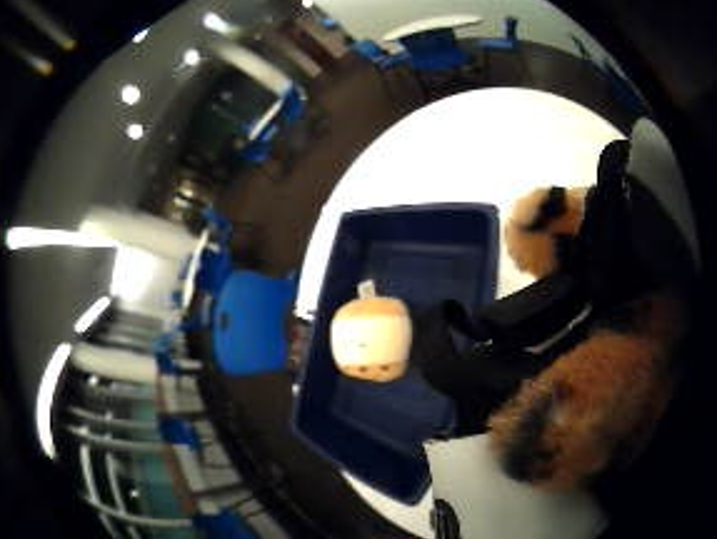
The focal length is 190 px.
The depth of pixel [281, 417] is 4.6ft.
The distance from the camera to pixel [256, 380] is 5.5ft.
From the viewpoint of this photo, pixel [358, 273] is 1.2ft away.
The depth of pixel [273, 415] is 4.7ft.
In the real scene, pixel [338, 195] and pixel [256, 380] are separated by 6.9ft, point to point.
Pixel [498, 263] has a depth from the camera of 0.7ft.
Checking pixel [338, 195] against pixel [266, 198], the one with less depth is pixel [338, 195].
